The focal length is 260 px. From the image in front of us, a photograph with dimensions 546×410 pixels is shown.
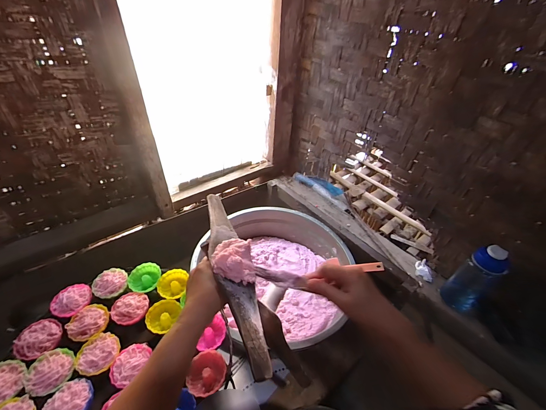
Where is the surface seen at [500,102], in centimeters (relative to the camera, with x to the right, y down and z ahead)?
(45.5, -20.5, 51.8)

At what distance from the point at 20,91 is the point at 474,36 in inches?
36.71

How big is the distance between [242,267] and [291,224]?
1.648 ft

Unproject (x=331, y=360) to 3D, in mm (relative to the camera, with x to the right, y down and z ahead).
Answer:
(139, 370, 617)

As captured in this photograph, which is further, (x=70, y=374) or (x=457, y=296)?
(x=457, y=296)

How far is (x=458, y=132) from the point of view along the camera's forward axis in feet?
1.955

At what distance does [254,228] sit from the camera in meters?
0.851

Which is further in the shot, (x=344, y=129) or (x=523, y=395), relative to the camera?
(x=344, y=129)

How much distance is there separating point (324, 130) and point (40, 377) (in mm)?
902

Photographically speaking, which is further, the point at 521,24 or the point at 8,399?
the point at 521,24

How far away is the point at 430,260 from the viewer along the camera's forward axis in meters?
0.802

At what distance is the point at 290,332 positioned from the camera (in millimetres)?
599

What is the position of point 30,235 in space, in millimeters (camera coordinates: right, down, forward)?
(-663, 83, 707)

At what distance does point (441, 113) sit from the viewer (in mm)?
615

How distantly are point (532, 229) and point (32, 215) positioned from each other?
3.915ft

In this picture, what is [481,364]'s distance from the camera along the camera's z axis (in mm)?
625

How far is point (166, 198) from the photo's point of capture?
77.8 cm

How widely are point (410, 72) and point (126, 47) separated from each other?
2.110 ft

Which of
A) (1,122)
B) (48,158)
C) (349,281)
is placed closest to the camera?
(349,281)

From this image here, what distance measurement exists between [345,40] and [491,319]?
31.24 inches

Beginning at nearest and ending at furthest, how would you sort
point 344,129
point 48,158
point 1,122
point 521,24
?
point 521,24, point 1,122, point 48,158, point 344,129

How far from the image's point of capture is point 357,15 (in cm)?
65.2

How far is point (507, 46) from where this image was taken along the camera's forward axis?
0.474m
